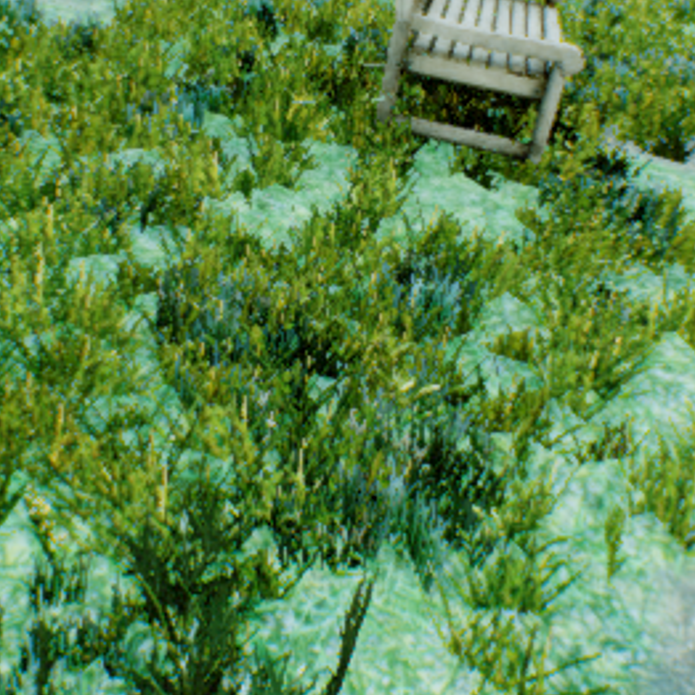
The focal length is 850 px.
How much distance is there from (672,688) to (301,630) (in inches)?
35.2

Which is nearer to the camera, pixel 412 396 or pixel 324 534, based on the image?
pixel 324 534

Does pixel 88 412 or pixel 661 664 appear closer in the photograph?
pixel 661 664

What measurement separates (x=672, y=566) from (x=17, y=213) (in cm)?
258

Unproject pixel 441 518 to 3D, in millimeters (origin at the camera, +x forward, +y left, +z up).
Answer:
(2190, -225, -393)

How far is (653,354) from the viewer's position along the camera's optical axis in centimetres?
333

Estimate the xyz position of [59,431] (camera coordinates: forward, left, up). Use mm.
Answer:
(2270, 755, -198)

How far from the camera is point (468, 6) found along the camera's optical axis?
496 centimetres

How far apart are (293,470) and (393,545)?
33 cm

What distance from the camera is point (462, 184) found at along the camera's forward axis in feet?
13.9

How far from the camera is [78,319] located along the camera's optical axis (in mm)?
2838

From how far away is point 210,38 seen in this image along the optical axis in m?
4.86

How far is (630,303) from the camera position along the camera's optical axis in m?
3.35

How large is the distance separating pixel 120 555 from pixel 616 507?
1423 millimetres

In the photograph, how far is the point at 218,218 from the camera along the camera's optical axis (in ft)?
10.6

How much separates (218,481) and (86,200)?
1.34 m

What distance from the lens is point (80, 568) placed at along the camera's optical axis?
202 cm

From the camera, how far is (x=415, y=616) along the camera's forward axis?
2.24 meters

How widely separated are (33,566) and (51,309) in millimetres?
979

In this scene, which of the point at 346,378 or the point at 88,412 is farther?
the point at 346,378

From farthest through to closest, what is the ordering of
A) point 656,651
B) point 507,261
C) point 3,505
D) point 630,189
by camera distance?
1. point 630,189
2. point 507,261
3. point 656,651
4. point 3,505

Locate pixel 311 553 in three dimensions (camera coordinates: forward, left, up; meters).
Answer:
(2.33, 0.10, -0.50)

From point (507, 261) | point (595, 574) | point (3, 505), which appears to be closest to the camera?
point (3, 505)
